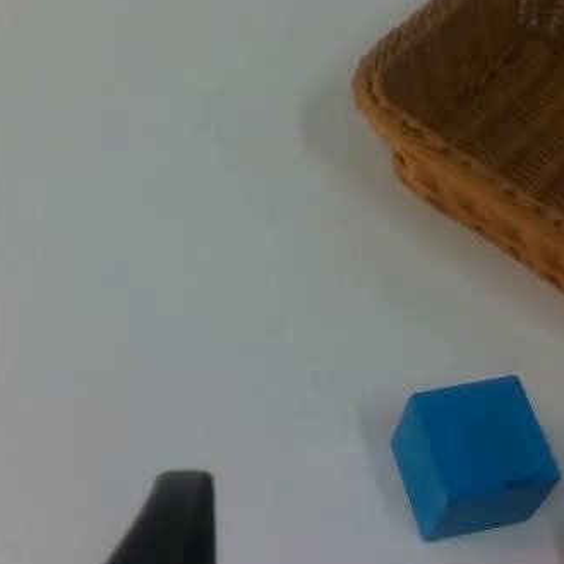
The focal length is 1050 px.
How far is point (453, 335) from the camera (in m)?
0.52
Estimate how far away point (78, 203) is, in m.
0.55
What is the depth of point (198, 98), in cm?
60.2
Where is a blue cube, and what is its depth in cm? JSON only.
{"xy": [472, 455], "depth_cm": 43.3}
